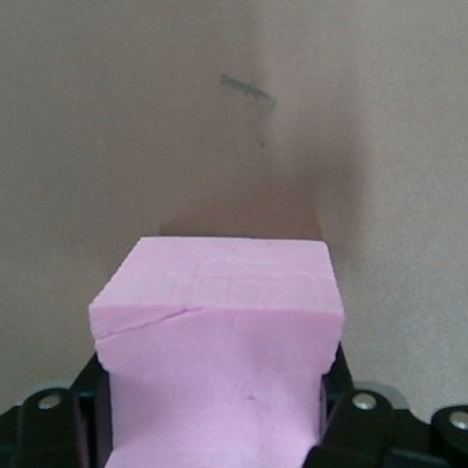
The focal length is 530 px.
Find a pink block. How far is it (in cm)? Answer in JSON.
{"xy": [216, 332], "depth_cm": 13.4}
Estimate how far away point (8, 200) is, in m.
0.190
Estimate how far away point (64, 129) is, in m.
0.184
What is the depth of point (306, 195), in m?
0.179
